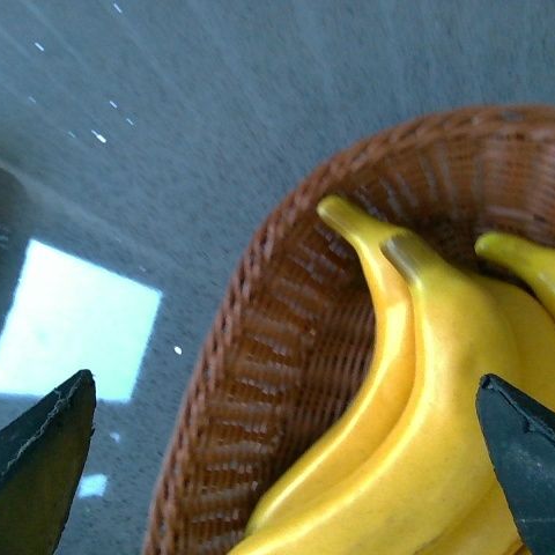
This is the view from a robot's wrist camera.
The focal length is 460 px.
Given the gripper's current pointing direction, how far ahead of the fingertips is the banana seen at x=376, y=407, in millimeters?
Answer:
About 76 mm.
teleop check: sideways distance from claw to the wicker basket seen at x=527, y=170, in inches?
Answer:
Something like 5.0 in to the right.
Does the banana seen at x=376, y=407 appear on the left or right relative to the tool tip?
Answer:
The answer is right.
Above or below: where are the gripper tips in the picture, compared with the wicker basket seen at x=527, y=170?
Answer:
The gripper tips appear below the wicker basket seen at x=527, y=170 in the picture.
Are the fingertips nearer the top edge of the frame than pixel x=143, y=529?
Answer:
Yes.
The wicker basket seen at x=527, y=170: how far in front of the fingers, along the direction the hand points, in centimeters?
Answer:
14.4 cm in the pointing direction.
